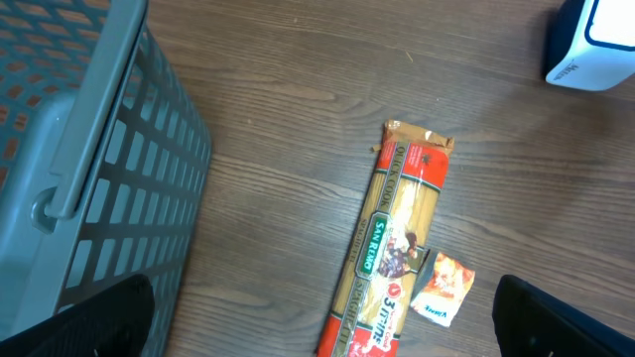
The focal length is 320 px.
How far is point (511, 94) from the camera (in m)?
0.45
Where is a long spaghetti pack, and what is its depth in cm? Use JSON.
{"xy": [384, 258], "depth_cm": 37.1}
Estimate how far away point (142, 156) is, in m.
0.23
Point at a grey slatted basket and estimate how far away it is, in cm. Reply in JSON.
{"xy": [106, 142], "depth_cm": 16.2}
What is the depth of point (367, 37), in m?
0.46
